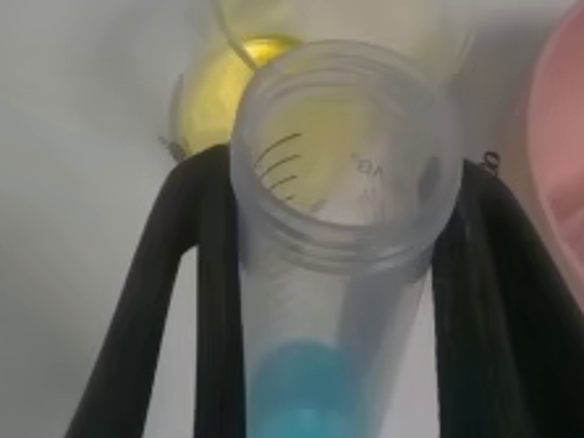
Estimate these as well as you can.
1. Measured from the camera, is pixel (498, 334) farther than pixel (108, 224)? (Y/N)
N
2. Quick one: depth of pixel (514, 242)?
0.105 metres
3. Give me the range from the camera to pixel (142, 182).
0.322 metres
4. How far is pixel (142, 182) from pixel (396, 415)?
0.130 metres
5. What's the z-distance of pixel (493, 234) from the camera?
0.107 metres
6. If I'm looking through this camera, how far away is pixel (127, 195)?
0.319 metres
